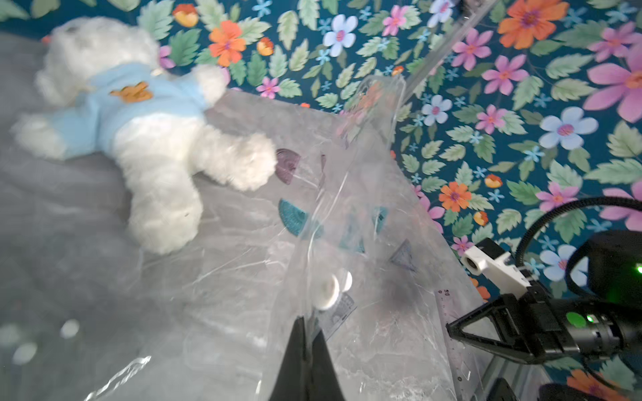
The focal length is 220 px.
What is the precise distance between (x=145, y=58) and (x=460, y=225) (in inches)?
33.58

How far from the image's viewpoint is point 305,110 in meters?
0.638

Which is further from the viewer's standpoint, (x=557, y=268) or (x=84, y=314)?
(x=557, y=268)

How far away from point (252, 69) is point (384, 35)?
0.364m

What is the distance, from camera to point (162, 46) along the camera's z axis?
421mm

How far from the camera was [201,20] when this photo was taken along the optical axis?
41.5cm

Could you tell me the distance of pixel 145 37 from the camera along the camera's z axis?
12.34 inches

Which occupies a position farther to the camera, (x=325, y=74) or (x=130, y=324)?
(x=325, y=74)

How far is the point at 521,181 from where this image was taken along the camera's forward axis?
1.964 ft

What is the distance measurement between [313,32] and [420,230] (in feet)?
1.799

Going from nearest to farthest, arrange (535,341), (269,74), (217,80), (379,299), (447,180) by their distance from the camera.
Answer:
(535,341) < (217,80) < (379,299) < (269,74) < (447,180)

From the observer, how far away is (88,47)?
248mm

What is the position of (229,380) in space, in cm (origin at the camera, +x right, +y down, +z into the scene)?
(-8.8, 18.2, 24.3)

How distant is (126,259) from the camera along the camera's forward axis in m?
0.251

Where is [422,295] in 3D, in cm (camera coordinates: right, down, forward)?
(24.4, 19.1, 48.6)

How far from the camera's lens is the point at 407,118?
0.811 meters

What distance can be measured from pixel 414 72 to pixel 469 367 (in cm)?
77.7
